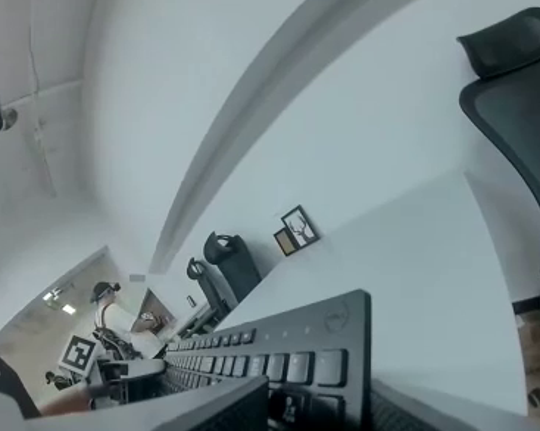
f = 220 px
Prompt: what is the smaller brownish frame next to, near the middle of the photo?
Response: a bigger black frame with a picture in it

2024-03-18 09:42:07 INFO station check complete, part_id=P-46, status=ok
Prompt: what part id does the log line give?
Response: P-46

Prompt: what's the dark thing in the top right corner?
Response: it's part of a black office chair.

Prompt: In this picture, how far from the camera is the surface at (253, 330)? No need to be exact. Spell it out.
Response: fourteen centimetres

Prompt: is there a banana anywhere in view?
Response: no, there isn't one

